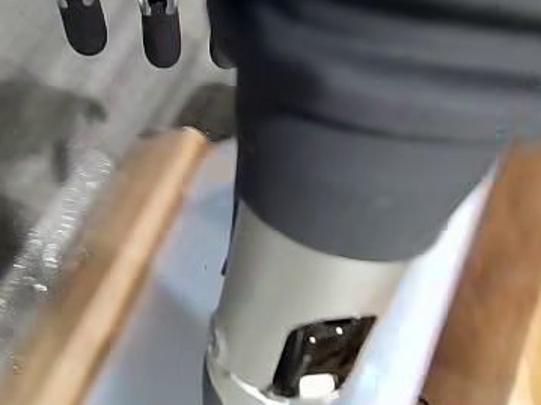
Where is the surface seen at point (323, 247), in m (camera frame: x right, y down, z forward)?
(0.010, 0.008, 0.089)

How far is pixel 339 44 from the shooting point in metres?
0.064

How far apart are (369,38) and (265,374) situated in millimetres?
84

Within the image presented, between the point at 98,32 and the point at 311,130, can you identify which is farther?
the point at 98,32

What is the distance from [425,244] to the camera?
9.1 cm

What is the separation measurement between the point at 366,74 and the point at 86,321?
1.707 ft

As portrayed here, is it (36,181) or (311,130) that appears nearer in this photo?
(311,130)

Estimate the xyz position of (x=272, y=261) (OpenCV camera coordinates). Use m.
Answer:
(0.000, 0.012, 0.096)

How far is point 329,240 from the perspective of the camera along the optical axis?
87 mm

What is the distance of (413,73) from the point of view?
0.066 m

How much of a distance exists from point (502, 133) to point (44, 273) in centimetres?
54.6

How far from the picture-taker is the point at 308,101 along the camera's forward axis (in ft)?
0.229

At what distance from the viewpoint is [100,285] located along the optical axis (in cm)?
51.9

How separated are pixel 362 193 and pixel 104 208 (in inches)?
20.90

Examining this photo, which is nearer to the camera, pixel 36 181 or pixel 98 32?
pixel 98 32

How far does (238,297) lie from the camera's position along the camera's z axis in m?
0.109

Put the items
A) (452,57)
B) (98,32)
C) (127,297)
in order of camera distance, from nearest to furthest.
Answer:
(452,57), (98,32), (127,297)

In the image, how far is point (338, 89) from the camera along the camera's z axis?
0.067 m

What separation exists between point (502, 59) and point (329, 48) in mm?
23

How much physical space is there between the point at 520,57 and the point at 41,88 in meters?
0.570

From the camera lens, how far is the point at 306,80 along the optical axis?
0.221 feet

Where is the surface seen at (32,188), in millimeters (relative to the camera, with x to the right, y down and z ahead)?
(-285, -17, 516)

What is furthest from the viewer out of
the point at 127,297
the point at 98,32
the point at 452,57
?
the point at 127,297
